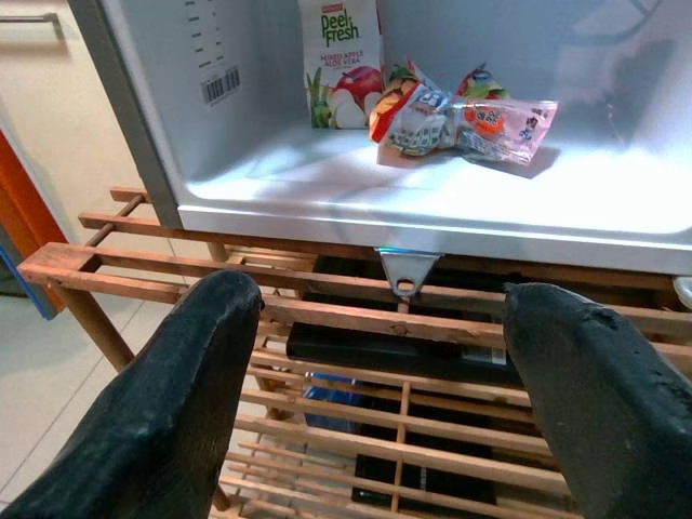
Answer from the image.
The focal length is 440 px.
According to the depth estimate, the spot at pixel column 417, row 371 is 17.5 inches from the camera.
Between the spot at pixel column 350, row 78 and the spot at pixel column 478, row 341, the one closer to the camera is the spot at pixel column 478, row 341.
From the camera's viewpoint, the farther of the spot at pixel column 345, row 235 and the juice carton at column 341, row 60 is the juice carton at column 341, row 60.
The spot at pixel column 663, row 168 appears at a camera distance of 12.2 inches.
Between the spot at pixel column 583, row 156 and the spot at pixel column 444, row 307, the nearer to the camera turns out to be the spot at pixel column 444, row 307.
